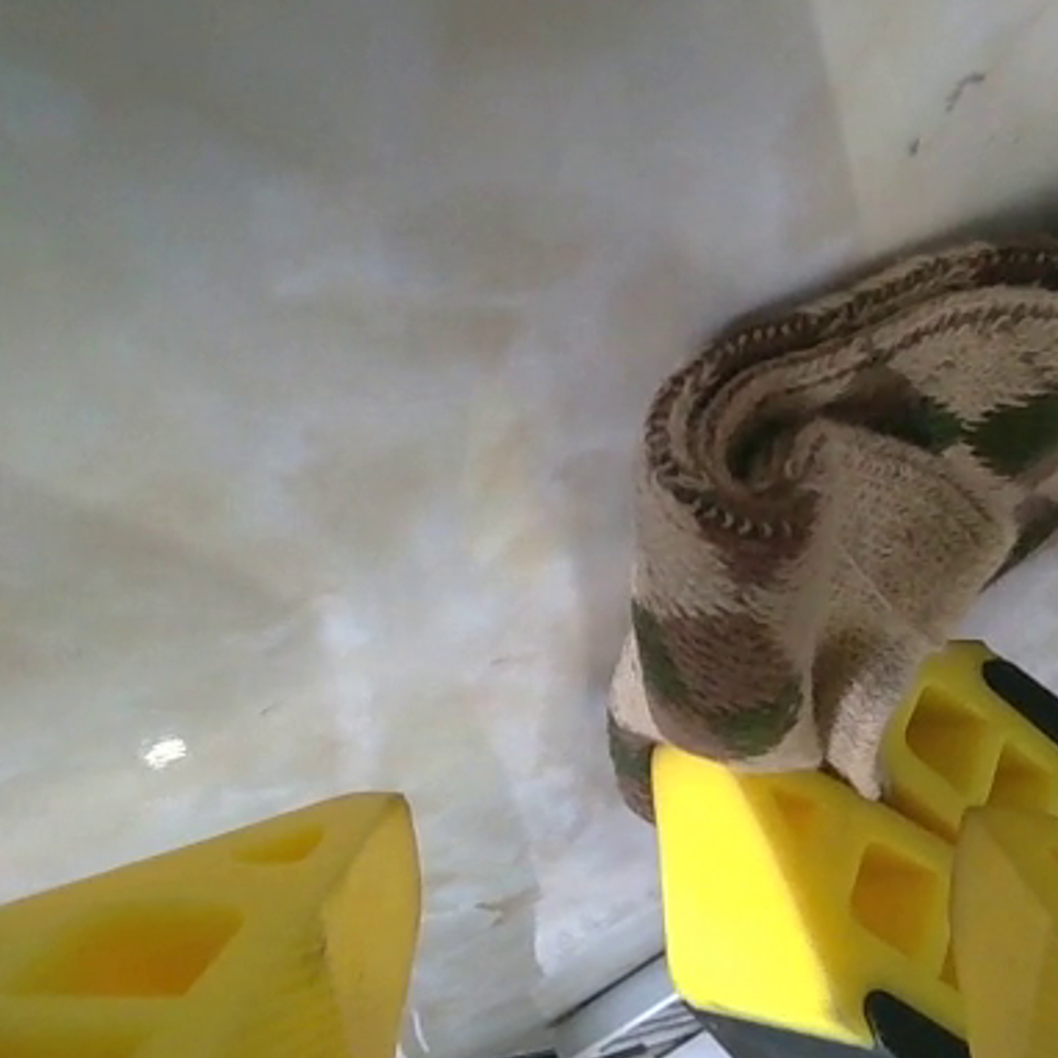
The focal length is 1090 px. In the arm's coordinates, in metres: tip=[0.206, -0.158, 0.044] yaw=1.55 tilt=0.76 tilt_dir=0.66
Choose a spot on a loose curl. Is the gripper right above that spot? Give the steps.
Loose curl: at (779, 516)
Spot straight below the gripper: (517, 556)
Gap right in the picture ≈ 0.019 m
Gap up in the picture ≈ 0.020 m
Picture right, in the arm's axes = (cos(yaw), sin(yaw)) = (cos(1.55), sin(1.55)) = (0.021, 1.000)
Picture up, in the arm's axes = (-sin(yaw), cos(yaw)) = (-1.000, 0.021)
Move = gap right × picture right + gap up × picture up = 0.019 × (0.021, 1.000) + 0.020 × (-1.000, 0.021) = (-0.020, 0.019) m
Goal = tip + move = (0.206, -0.158) + (-0.020, 0.019) = (0.186, -0.139) m
Distance to move = √((-0.020)² + 0.019²) = 0.028 m
Lined up (within 0.02 m)? 0.028 ≥ 0.02, so no
